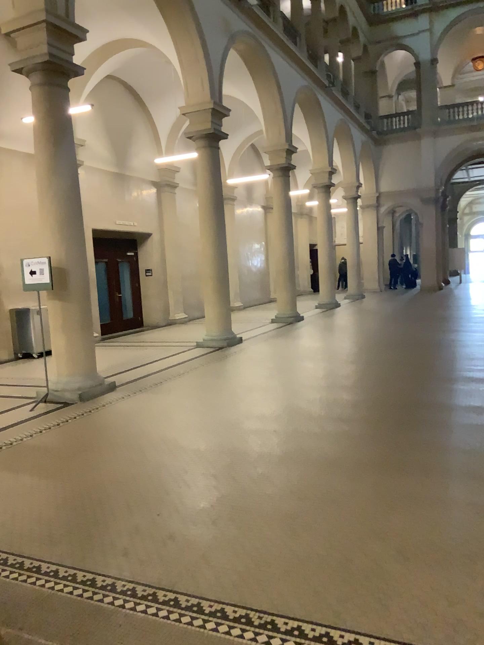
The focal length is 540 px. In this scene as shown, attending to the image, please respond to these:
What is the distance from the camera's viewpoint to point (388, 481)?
3686mm

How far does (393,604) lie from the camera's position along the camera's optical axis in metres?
2.39

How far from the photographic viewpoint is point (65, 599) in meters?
2.57

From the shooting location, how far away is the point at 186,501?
3.56m

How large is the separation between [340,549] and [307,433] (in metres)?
1.92

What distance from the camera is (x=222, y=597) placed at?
251 cm

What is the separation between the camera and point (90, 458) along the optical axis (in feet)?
14.7

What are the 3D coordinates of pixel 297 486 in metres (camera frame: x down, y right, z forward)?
(1.18, 0.39, 3.69)

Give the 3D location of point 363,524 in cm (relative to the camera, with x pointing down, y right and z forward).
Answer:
(122, 71, 312)

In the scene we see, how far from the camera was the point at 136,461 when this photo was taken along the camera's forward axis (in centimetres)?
435

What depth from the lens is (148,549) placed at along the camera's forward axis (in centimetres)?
298

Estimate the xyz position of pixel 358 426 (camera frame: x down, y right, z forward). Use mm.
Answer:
(1004, 1064, 4867)

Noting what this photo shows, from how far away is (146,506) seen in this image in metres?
3.52

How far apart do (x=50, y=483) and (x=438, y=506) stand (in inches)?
107
